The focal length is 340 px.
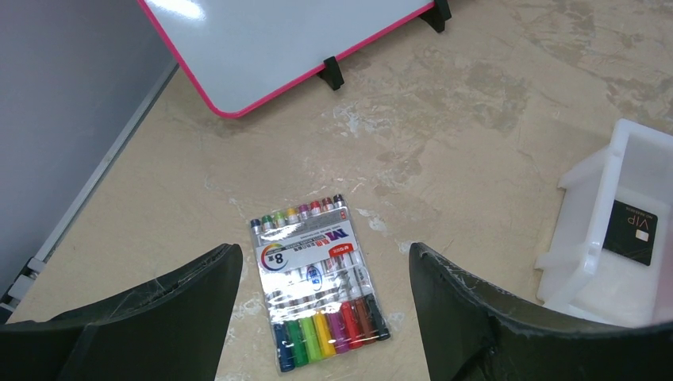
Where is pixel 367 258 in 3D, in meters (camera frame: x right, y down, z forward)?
(0.025, 0.062, 0.330)

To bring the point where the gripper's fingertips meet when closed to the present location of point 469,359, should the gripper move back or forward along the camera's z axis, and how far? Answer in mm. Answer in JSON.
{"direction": "back", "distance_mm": 67}

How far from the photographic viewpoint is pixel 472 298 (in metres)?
0.085

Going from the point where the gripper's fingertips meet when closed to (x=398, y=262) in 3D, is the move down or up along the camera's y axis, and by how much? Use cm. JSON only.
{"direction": "down", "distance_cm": 4.1}

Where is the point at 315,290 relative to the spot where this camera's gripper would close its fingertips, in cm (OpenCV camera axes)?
(-1.6, 6.2, 16.0)

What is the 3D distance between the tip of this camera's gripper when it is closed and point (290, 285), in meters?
0.177

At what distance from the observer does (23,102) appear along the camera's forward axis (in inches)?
12.21

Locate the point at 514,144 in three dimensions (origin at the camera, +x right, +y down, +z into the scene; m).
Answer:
(0.187, -0.053, 0.366)

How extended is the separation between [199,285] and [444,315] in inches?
2.90

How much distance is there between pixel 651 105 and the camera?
0.378 m

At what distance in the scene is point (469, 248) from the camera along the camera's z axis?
0.331 m

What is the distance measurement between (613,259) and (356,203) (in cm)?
25.2

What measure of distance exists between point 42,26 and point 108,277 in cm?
23.6

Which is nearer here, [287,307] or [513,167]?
[287,307]

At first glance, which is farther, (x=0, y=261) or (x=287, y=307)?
(x=0, y=261)

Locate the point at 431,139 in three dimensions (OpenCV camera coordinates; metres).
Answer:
(0.097, -0.059, 0.370)

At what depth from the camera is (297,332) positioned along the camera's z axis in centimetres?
29.7

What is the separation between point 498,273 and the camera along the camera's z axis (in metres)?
0.323

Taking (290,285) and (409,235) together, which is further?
(409,235)

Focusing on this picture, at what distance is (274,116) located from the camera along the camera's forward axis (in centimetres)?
38.3

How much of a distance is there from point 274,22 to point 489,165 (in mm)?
265

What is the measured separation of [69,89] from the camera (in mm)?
344

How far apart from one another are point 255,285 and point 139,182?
0.170m

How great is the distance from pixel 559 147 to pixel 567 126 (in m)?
0.029

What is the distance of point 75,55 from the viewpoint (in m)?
0.337
